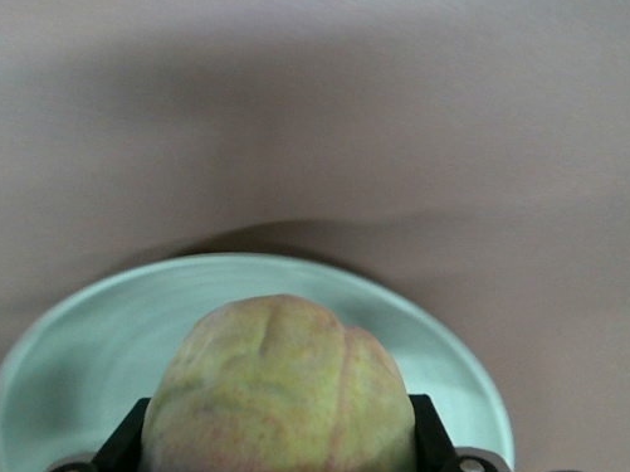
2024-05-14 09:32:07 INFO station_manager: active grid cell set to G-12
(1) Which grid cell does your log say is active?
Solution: Grid cell G-12
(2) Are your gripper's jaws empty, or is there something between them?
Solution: Something between them
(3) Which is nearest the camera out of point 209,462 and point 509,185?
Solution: point 209,462
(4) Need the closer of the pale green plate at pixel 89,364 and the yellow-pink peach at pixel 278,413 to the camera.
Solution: yellow-pink peach
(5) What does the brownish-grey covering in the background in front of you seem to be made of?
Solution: It seems to be made of fabric.
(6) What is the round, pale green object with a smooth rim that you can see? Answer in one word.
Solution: Plate
